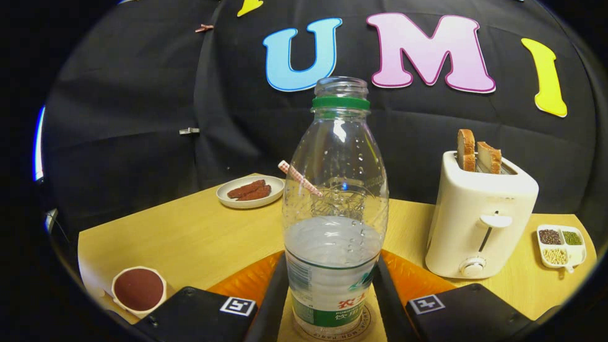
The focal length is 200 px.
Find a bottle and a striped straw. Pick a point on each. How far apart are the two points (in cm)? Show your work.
Bottle: at (334, 212), depth ≈ 9.3 cm
Striped straw: at (298, 176), depth ≈ 9.8 cm
Gap in the image plane ≈ 2.6 cm
Depth gap = 9.8 − 9.3 = 0.5 cm
Distance = √(gap in the image plane² + depth gap²) = √(2.6² + 0.5²) = 2.6 cm
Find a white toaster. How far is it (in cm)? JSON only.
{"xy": [485, 201], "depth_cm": 14.8}
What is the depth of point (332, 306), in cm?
9.8
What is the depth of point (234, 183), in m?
0.594
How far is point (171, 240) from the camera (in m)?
0.287
